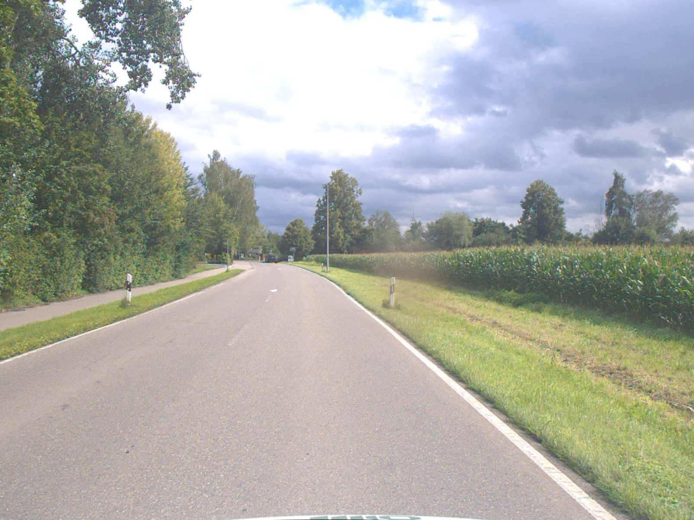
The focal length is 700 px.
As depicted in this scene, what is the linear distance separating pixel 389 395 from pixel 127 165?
2966 cm

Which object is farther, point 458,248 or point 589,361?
point 458,248

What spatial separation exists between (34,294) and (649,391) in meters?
23.1

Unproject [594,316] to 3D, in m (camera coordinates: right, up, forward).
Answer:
(6.65, -1.43, 19.00)

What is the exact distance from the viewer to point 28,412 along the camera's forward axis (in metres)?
6.71

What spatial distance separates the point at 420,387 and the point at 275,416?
216 centimetres

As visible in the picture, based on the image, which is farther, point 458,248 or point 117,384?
point 458,248

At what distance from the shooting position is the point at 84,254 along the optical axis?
1191 inches

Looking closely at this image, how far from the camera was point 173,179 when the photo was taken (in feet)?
153

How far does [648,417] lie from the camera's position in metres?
7.77

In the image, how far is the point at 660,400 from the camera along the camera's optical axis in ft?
28.1

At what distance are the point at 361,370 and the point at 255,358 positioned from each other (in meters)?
1.81

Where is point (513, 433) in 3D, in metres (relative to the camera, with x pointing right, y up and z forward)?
(1.49, -1.48, 6.34)

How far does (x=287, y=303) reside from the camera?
23072 mm

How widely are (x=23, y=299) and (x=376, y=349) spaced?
18.0m

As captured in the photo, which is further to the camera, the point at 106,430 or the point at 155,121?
the point at 155,121

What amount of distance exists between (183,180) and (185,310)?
128 ft

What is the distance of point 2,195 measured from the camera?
20211mm

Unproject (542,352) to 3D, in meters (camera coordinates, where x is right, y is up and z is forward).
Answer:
(3.31, -1.50, 11.97)

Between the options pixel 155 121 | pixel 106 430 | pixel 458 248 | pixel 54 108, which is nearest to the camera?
pixel 106 430

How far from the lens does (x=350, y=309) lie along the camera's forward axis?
20.5 meters

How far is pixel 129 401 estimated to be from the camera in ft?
24.2

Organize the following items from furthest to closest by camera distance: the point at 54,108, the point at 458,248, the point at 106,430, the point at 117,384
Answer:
1. the point at 458,248
2. the point at 54,108
3. the point at 117,384
4. the point at 106,430
